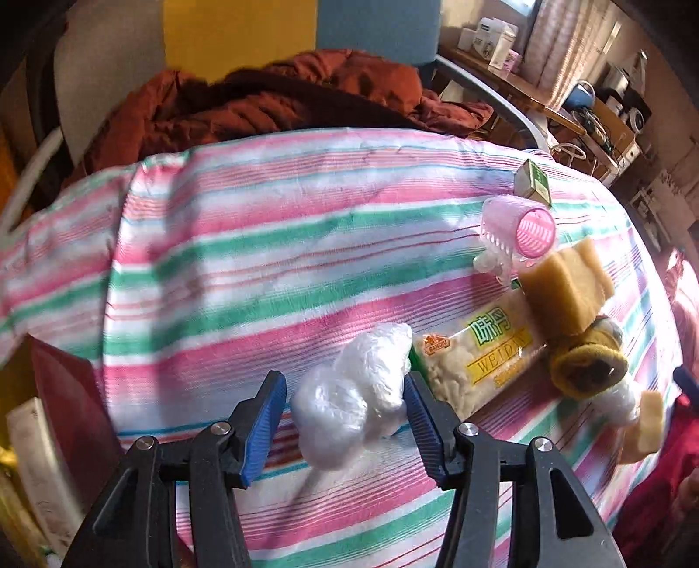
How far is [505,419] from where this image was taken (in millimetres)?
133

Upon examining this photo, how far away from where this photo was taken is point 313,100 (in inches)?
10.16

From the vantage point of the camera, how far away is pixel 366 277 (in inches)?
6.18

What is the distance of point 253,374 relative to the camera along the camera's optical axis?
0.125 metres

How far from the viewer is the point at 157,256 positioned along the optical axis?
14.9 cm

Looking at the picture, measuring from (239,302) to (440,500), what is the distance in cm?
15.5

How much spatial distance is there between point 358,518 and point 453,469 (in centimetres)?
7.4

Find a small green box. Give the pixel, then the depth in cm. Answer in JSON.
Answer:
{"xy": [532, 181], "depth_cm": 19.5}

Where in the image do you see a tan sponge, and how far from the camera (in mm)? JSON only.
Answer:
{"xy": [568, 284], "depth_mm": 124}

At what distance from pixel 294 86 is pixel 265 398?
34.3cm

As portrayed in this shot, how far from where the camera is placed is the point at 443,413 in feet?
0.275

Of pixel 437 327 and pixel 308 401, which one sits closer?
pixel 308 401

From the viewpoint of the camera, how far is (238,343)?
13.0 centimetres

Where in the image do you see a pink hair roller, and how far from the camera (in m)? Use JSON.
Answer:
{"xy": [524, 231], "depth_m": 0.126}

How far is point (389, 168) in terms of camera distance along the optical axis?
0.669ft

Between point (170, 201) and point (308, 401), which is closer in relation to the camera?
point (308, 401)

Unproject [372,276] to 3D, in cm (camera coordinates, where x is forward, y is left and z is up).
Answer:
(15.8, -1.7, 1.7)

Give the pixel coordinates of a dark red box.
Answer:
(70, 401)

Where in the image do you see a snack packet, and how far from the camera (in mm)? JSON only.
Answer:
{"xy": [475, 362], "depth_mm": 123}

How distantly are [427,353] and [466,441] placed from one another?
6.0 centimetres

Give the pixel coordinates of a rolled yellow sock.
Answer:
(586, 367)

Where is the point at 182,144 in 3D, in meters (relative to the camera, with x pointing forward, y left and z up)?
(0.229, 0.186, 0.186)

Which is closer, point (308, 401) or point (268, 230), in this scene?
point (308, 401)
